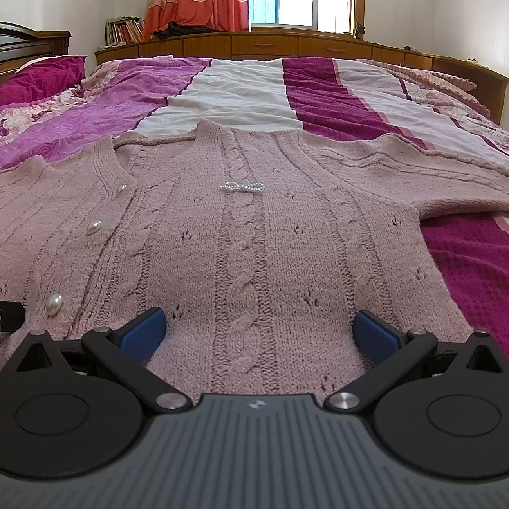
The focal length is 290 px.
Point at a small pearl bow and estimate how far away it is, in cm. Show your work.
Pixel: (256, 188)
Edge pixels: (220, 186), (265, 188)
Apparent size = sqrt((265 - 220)**2 + (188 - 186)**2) = 45 px
Real size ~ 3.7 cm
Depth = focal length * real size / apparent size = 290 * 3.7 / 45 = 23.8 cm
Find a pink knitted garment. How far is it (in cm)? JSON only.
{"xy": [260, 283], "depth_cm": 15.2}
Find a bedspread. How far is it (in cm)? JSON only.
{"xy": [506, 269], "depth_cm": 15.9}
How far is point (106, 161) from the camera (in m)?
0.32
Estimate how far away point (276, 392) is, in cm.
10.6
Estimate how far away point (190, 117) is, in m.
0.45
